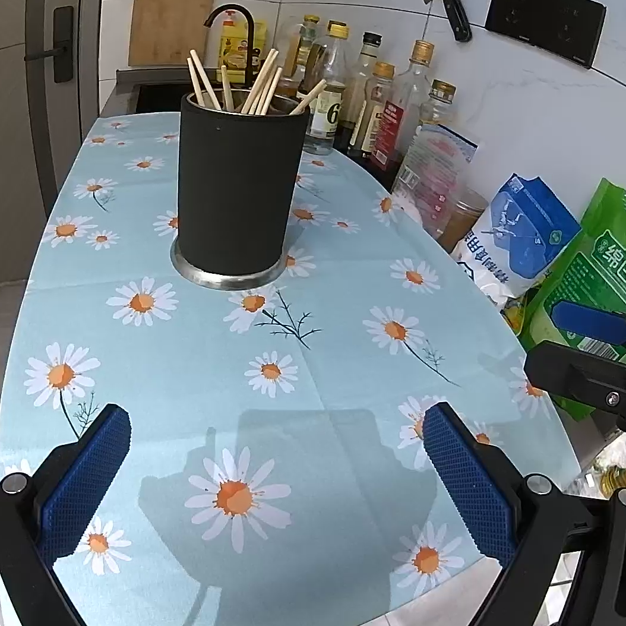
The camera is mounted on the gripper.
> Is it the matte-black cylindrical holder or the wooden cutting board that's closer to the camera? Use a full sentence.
Depth-wise, of the matte-black cylindrical holder and the wooden cutting board, the nearer is the matte-black cylindrical holder.
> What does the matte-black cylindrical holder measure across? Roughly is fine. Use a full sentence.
A grasp on the matte-black cylindrical holder requires a jaw opening of about 10 cm.
